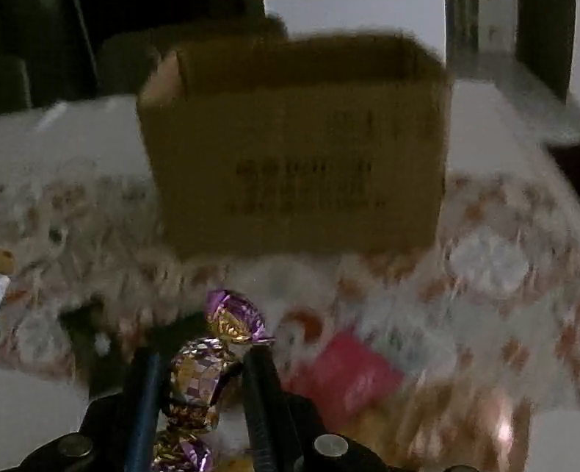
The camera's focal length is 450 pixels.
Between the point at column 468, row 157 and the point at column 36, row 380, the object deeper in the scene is the point at column 468, row 157.
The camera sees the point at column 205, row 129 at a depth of 309 mm.
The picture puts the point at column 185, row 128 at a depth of 308 mm.
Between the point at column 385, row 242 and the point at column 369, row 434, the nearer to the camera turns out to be the point at column 369, row 434.
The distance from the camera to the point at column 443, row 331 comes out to 312 mm.
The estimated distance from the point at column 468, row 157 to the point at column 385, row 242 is 201 mm.
